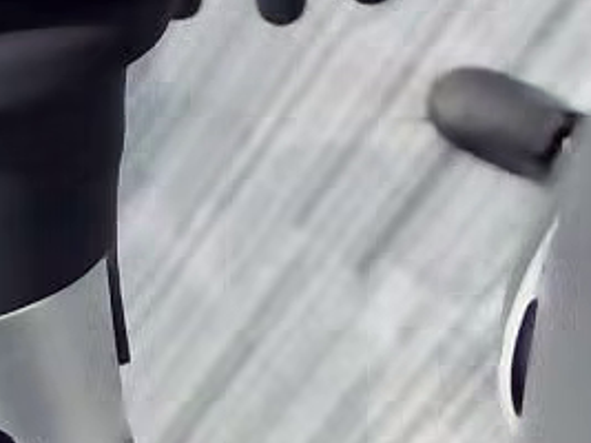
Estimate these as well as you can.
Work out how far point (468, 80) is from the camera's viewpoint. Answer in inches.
22.1 in
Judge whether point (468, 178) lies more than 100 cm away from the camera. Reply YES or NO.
NO
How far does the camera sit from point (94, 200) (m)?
0.061 m
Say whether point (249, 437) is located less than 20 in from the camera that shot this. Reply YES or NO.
NO
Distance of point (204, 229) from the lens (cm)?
61.5 cm
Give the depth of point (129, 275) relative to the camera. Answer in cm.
63.3 cm
